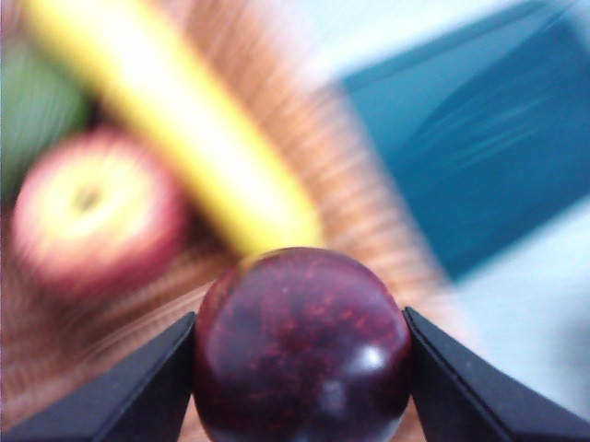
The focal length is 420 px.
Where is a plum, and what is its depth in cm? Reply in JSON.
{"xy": [301, 345], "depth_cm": 9.9}
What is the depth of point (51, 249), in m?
0.165
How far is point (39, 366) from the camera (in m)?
0.187
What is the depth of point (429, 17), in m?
0.314
